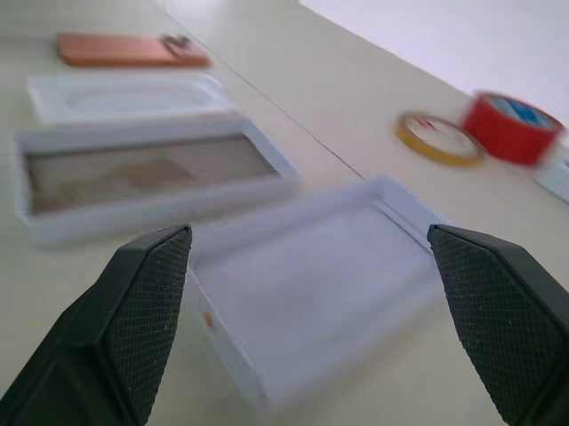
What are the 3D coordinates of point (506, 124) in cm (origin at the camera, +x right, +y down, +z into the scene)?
(27.1, -10.6, 41.5)

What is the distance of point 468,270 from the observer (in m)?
0.081

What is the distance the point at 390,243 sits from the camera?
256 millimetres

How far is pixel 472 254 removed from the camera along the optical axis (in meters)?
0.080

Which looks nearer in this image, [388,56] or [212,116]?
[212,116]

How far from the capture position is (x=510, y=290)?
6.7 cm

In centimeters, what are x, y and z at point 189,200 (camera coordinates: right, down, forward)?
(-6.0, -0.9, 23.2)

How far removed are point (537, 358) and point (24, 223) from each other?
0.757ft

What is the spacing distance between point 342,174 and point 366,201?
4.4cm

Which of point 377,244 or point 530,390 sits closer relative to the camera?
point 530,390

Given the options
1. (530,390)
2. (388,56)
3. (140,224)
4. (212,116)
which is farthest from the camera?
(388,56)

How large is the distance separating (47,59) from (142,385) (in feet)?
1.400

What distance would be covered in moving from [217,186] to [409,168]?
206 mm

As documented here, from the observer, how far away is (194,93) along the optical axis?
0.384 meters

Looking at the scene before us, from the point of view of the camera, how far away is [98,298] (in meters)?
0.062

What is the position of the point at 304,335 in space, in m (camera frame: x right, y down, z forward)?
(0.013, 0.063, 0.180)

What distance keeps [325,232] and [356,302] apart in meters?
0.059

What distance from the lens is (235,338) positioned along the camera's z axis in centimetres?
15.5

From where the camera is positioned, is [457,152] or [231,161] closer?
[231,161]

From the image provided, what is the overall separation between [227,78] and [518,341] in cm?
43.6

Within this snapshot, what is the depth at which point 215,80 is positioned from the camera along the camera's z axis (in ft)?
1.393

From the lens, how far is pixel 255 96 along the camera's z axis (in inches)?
16.34

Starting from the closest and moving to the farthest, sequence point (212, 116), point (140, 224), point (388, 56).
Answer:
point (140, 224)
point (212, 116)
point (388, 56)
